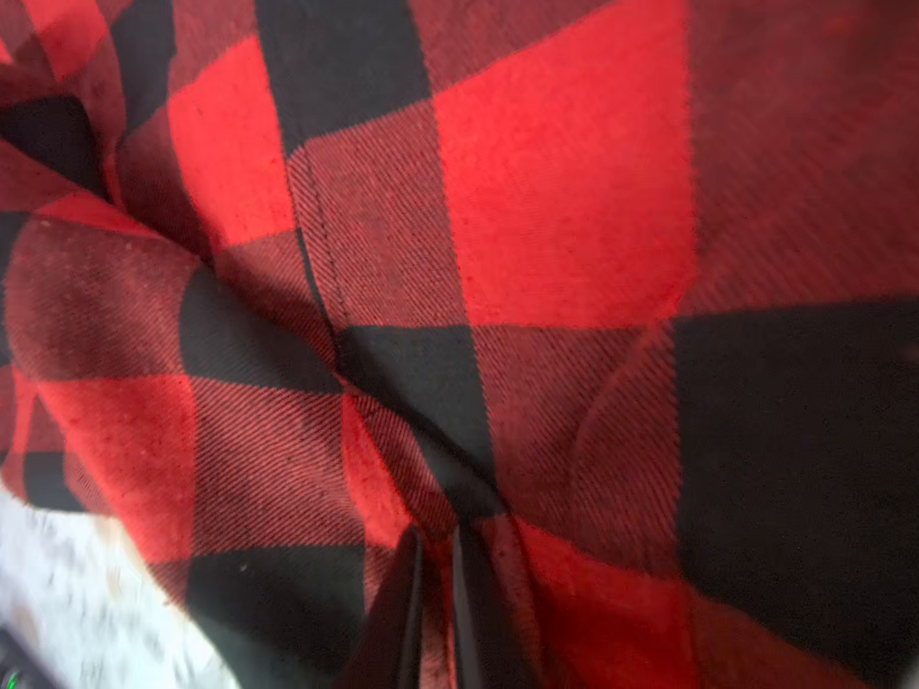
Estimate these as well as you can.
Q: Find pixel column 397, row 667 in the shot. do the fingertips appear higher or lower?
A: In the shot, the fingertips appear higher than pixel column 397, row 667.
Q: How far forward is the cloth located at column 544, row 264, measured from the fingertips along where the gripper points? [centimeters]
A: About 1.2 centimeters, forward only.
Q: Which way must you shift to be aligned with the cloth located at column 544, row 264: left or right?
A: Right!
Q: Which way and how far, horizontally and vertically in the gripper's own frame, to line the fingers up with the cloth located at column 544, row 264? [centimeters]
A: Shift 2.2 centimeters to the right and 6.3 centimeters up.
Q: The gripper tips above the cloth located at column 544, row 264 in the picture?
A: No.
